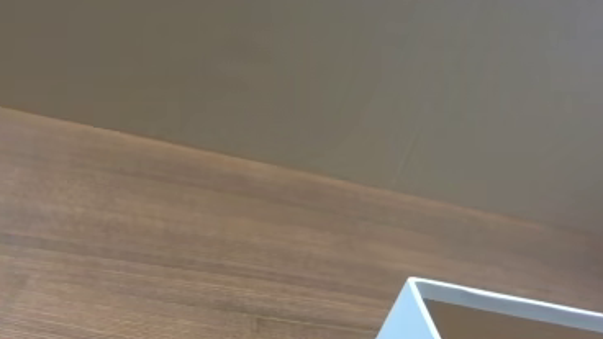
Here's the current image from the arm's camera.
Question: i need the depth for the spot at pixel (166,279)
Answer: 38.3 centimetres.

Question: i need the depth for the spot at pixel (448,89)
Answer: 62.3 centimetres.

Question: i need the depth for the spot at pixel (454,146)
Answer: 65.8 centimetres.

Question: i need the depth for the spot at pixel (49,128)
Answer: 54.6 centimetres.

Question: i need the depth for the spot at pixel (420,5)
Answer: 57.8 centimetres.

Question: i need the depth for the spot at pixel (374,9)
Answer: 57.3 centimetres.

